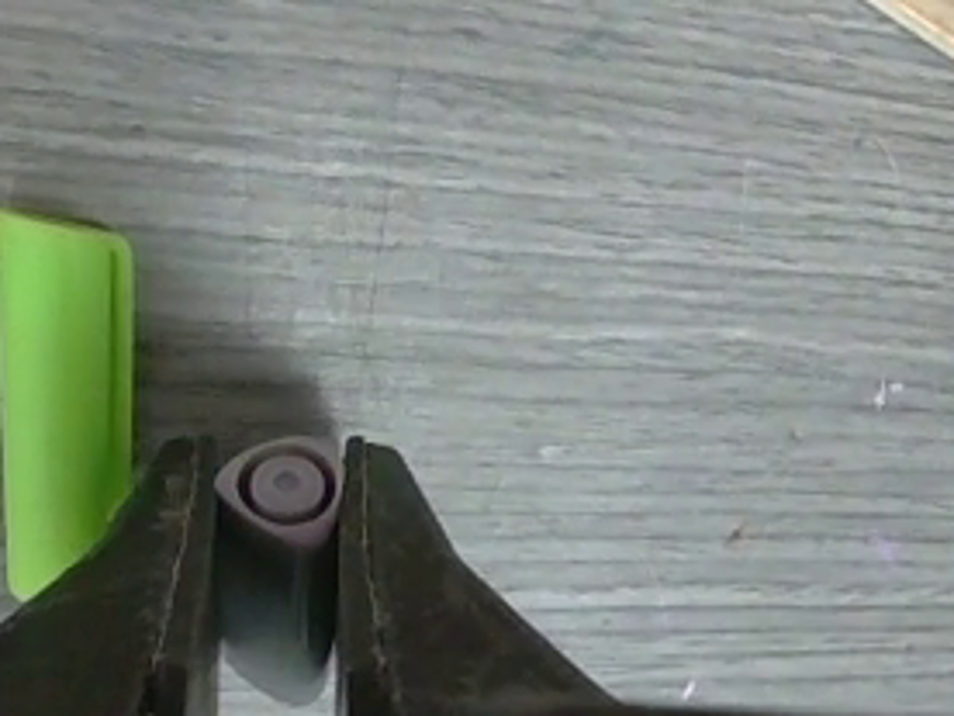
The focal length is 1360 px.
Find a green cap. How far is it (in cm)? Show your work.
Position in the image: (63, 285)
Edges: (1, 404), (129, 404)
Apparent size = 129 - 1 = 128 px
True size ≈ 1.3 cm
Distance = focal length × true size / apparent size = 1360 × 1.3 / 128 = 13.8 cm
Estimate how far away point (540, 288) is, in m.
0.16
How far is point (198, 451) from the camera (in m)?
0.14
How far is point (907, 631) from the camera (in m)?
0.19
